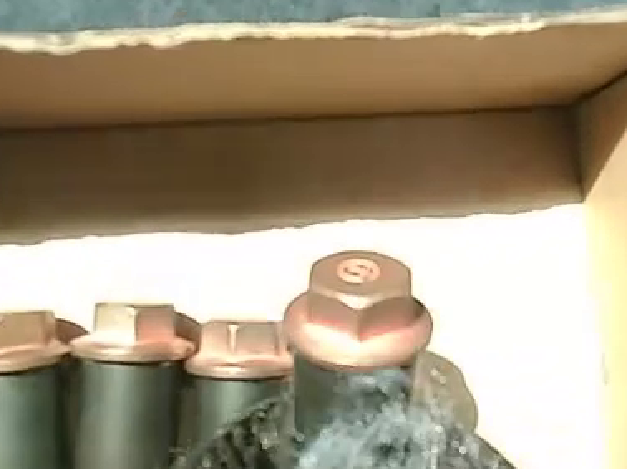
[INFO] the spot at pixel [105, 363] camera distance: 129 millimetres
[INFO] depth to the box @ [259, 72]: 117 millimetres
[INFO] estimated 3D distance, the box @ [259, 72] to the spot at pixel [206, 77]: 8 millimetres
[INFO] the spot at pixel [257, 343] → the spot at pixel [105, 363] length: 25 millimetres
